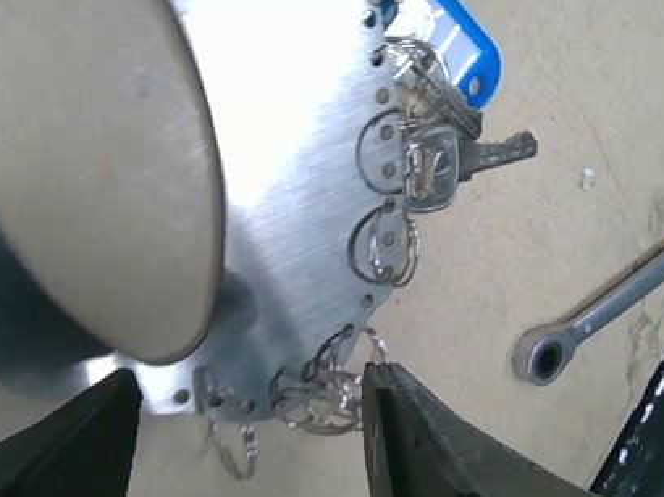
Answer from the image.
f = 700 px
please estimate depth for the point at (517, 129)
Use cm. 21.3 cm
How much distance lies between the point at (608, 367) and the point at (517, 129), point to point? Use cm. 11.0 cm
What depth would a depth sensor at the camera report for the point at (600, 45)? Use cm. 22.4 cm
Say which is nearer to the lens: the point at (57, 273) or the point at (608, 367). The point at (57, 273)
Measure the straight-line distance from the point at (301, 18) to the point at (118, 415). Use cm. 10.0 cm
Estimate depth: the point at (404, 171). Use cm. 19.2 cm
